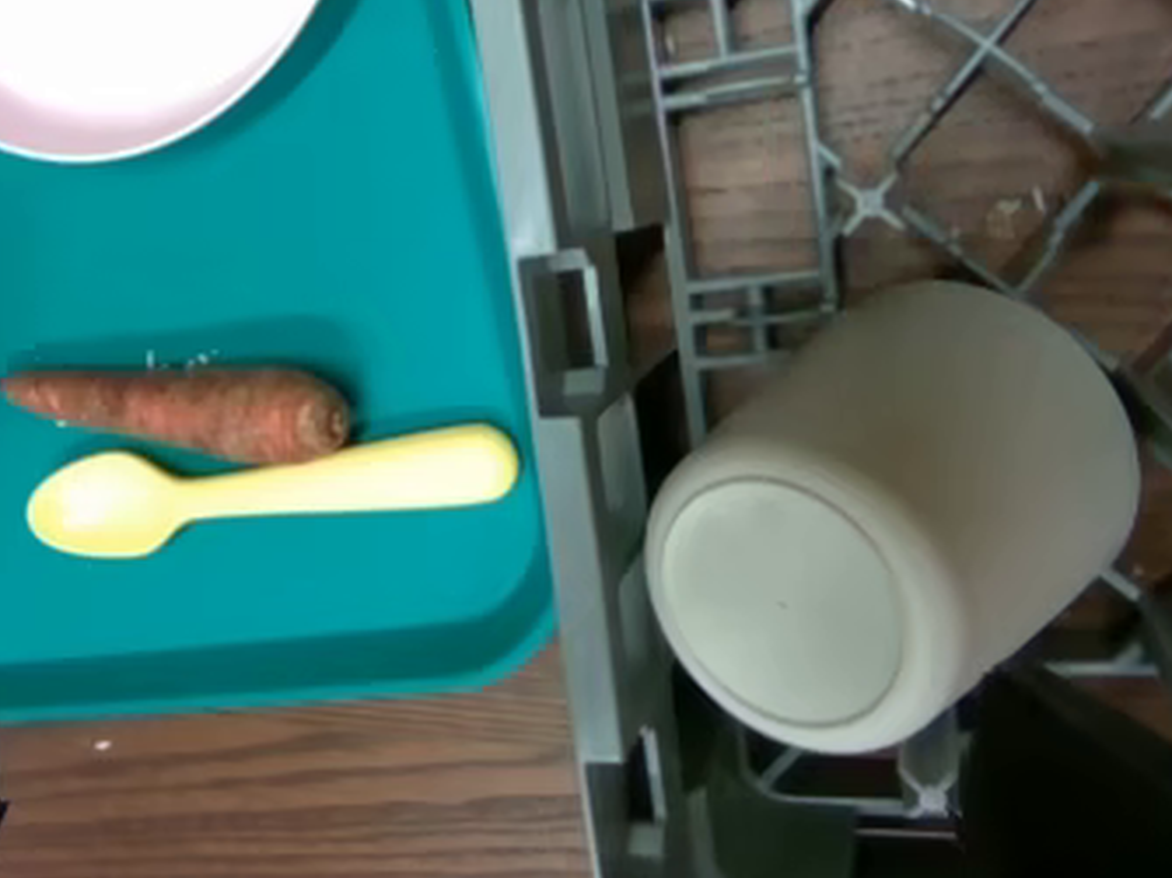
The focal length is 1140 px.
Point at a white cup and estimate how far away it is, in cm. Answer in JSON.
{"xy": [897, 505], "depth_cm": 17.2}
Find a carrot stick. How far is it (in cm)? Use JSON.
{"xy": [246, 414], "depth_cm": 31.2}
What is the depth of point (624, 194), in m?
0.238
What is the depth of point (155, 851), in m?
0.384
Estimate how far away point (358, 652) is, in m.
0.335
